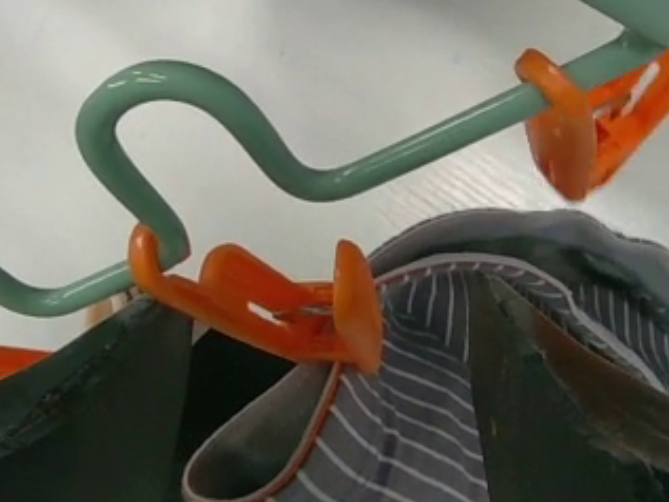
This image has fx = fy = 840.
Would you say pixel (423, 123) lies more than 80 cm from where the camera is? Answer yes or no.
no
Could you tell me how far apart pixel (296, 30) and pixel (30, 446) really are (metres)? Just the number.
0.415
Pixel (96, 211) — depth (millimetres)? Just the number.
503
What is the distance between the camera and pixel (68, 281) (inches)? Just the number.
20.0
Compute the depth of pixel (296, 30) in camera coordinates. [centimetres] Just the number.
46.9
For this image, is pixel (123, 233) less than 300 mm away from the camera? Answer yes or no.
no
